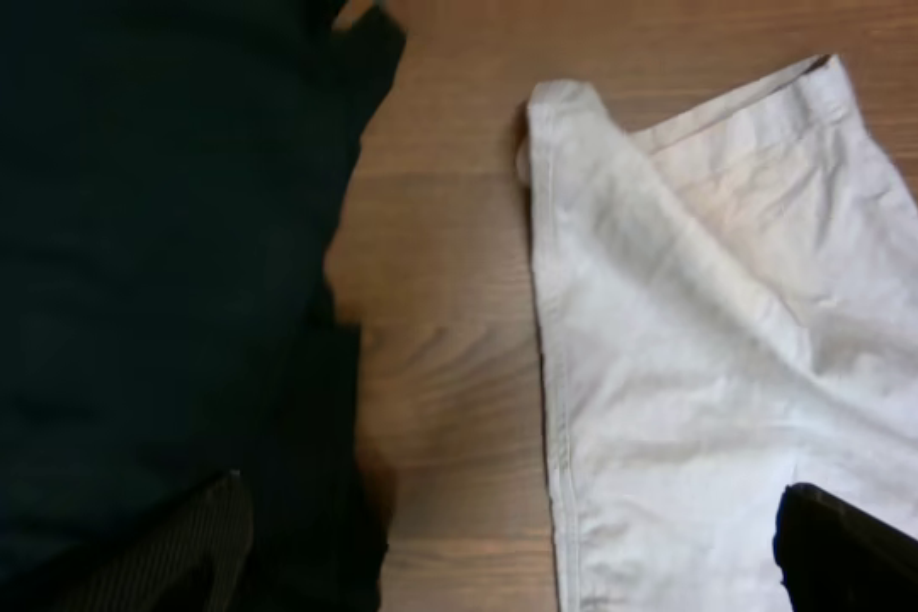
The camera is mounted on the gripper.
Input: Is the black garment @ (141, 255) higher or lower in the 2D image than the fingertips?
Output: The black garment @ (141, 255) is higher in the 2D image.
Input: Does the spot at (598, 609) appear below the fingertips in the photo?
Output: Yes.
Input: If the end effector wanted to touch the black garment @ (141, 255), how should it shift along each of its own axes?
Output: It's 19.7 centimetres left, 3.0 centimetres down and 20.0 centimetres forward in the gripper's frame.
